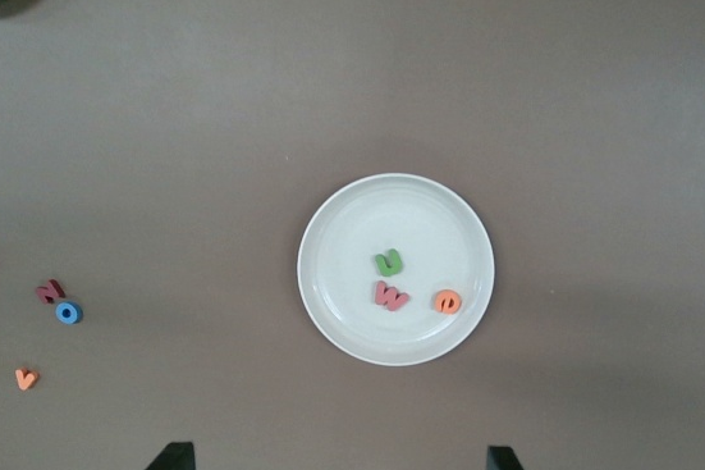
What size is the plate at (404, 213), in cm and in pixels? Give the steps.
True size ≈ 19.8 cm
Edges: (297, 270), (493, 270)
Apparent size = 493 − 297 = 196 px
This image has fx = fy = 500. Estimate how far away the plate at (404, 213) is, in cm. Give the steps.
Distance = focal length × true size ÷ apparent size = 500 × 19.8 ÷ 196 = 50.5 cm
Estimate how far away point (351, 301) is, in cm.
53.0
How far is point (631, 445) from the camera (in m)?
0.547
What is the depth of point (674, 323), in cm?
51.4
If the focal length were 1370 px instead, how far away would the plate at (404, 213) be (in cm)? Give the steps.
Distance = focal length × true size ÷ apparent size = 1370 × 19.8 ÷ 196 = 138.4 cm
